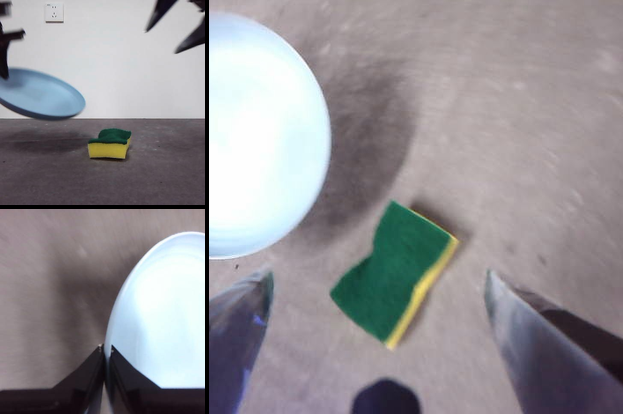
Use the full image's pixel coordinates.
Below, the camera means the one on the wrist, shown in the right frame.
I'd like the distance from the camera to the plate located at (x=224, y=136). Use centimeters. 31.8 centimeters from the camera.
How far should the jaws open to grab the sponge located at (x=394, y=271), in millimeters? Around 56 millimeters across.
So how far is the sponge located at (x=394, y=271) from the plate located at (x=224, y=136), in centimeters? 17.3 centimeters or so.
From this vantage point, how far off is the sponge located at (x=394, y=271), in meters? 0.313 meters from the camera.
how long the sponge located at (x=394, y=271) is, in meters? Somewhere around 0.100 meters.
